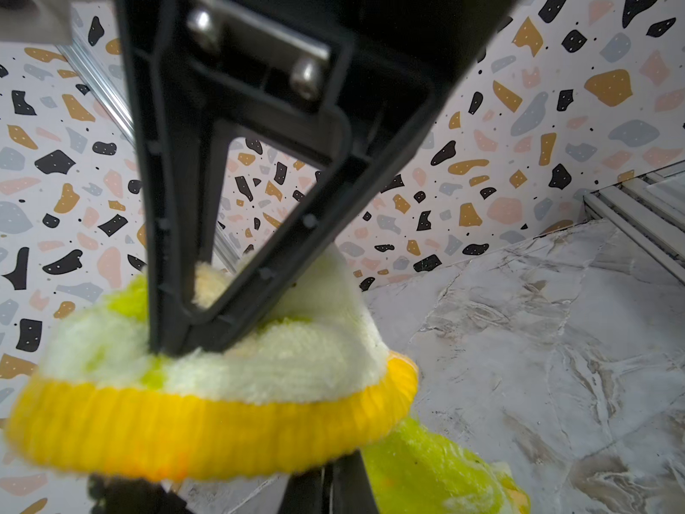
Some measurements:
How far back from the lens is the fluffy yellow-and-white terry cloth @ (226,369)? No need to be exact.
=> I'd estimate 6 cm.
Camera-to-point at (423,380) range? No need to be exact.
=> Roughly 41 cm.
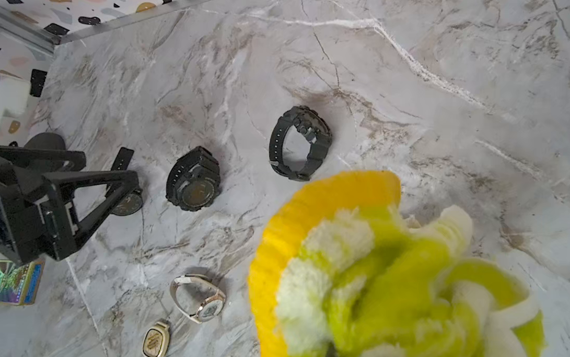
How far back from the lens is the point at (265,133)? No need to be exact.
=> I'd estimate 48 cm.
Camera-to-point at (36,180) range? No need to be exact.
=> Roughly 35 cm.
